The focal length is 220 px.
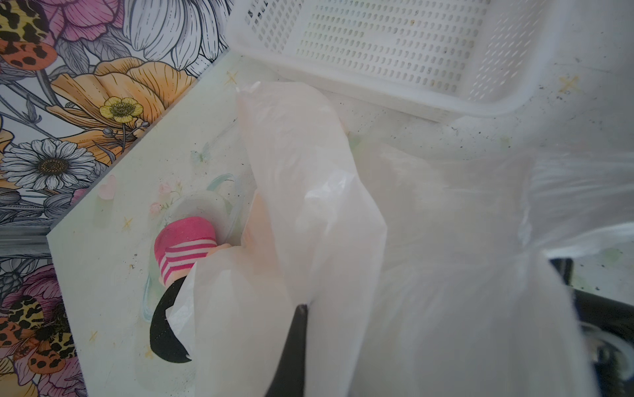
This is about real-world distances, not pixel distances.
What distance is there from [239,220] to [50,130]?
0.361m

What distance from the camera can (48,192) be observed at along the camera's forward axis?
1.513 feet

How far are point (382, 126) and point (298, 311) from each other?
0.297m

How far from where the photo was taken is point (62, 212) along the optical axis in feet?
1.679

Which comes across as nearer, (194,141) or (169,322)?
(169,322)

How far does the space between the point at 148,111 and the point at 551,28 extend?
1.977 feet

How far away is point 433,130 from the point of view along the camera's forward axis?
1.001 feet

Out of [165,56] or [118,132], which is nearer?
[165,56]

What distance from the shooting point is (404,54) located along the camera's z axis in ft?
1.076

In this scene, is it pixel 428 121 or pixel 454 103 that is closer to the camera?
pixel 454 103

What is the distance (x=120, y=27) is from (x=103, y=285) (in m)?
0.421

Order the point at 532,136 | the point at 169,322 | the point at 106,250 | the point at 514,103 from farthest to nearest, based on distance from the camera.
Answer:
the point at 106,250 > the point at 532,136 > the point at 169,322 > the point at 514,103

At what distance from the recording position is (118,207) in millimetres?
443

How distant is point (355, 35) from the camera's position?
0.352 metres

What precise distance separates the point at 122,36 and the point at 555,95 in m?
0.611

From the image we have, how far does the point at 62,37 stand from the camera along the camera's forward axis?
0.309 metres

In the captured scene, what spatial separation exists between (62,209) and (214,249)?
464 mm

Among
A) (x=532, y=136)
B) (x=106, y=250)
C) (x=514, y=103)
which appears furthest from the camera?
(x=106, y=250)

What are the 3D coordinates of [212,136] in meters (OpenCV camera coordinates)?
(-0.177, -0.094, 0.408)

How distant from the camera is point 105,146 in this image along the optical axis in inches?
18.08

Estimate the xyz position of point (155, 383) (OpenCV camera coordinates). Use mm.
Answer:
(-249, 291, 360)

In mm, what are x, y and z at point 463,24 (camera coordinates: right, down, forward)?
(218, -218, 311)

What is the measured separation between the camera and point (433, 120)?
30.2 cm
